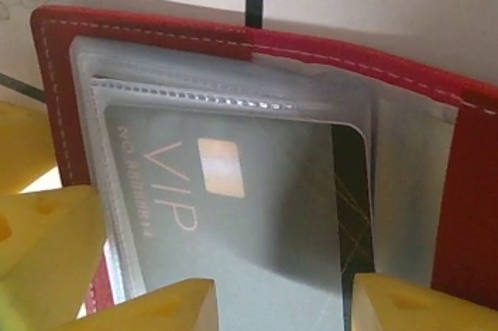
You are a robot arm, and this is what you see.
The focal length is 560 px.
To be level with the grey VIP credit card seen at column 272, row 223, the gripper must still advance 1.7 centimeters.
